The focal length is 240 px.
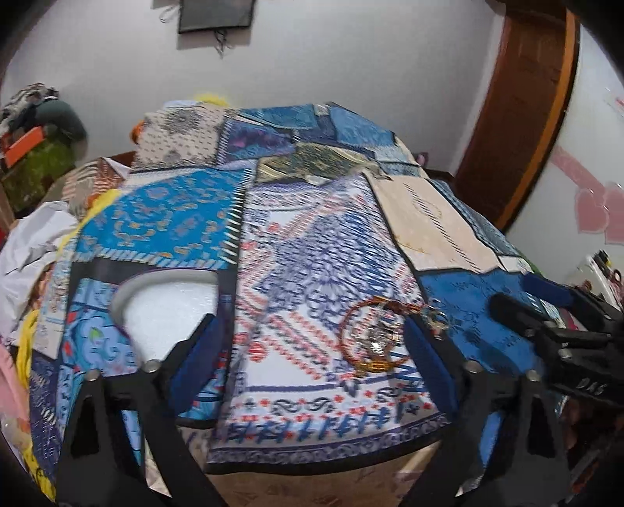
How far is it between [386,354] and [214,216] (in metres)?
0.230

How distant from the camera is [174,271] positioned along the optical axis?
0.178m

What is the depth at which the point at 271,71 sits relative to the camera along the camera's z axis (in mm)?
1072

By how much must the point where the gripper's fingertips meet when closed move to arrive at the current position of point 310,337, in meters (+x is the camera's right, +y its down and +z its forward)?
(-0.001, 0.020, 0.017)

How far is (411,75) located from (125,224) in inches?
71.14

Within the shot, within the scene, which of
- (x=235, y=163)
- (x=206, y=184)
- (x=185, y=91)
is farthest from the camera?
(x=185, y=91)

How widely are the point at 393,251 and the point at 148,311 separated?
22.2 cm

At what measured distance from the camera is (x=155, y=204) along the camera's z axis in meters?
0.260

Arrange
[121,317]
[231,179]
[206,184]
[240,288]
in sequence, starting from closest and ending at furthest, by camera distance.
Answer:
[121,317]
[240,288]
[206,184]
[231,179]

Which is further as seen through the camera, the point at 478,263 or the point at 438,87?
the point at 438,87

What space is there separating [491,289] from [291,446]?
0.225 m

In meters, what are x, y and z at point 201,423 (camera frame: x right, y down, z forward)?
(-0.073, 0.112, 0.114)

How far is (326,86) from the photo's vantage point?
4.010 ft

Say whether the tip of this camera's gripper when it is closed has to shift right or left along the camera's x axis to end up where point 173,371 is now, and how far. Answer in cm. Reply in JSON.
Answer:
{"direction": "left", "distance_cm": 4.5}

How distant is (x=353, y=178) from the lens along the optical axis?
311 millimetres

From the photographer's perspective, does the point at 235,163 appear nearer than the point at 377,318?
No

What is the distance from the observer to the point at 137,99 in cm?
89.3

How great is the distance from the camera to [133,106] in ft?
2.986

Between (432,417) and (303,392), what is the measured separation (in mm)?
74

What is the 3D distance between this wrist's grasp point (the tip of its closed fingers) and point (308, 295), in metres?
0.038

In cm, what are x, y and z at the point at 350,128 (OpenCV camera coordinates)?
(11.6, -38.0, 66.7)

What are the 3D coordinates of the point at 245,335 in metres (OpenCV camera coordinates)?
(-0.052, 0.065, 0.175)

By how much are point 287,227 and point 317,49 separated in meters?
1.364

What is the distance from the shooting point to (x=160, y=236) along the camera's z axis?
0.231 meters

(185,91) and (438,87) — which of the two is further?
(438,87)

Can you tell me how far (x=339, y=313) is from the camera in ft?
0.531

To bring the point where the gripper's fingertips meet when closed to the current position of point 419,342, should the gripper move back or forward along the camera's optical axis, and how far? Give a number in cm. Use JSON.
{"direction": "back", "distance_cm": 4.0}
